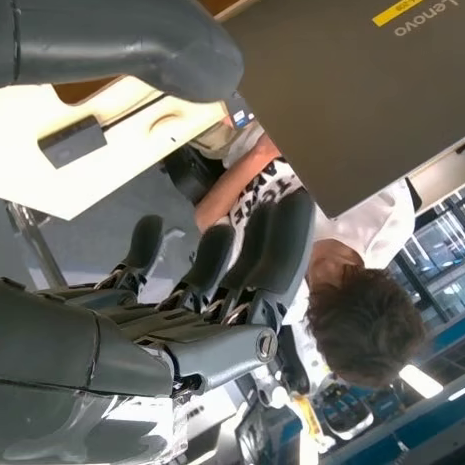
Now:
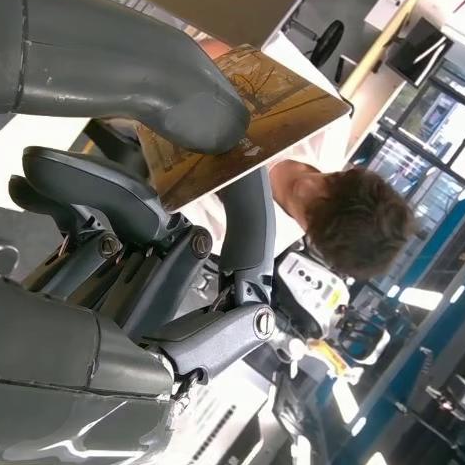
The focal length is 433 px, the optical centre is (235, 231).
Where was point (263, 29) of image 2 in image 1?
[344, 194]
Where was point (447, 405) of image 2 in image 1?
out of view
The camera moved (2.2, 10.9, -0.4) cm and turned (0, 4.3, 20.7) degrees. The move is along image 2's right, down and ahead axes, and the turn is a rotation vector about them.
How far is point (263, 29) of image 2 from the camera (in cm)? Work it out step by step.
Same point in image 1: (344, 194)
Lens distortion: small
With the camera's turn undone = (344, 194) rotated by (0, -4.3, -20.7) degrees = (291, 165)
Disparity in y = 165 - 29 = 136 px
Pixels from centre = 165 - 231 = -66 px
Depth = (focal length * move down - pixels from centre * move ahead) / disparity = (433 * 10.9 - (-66) * (-0.4)) / 136 = (4719.7 - 26.4) / 136 = 4693.3 / 136 = 34.5 cm
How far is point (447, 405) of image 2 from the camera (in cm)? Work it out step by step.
Same point in image 1: out of view, so can't triangulate
Depth by eye: about 196.3 cm
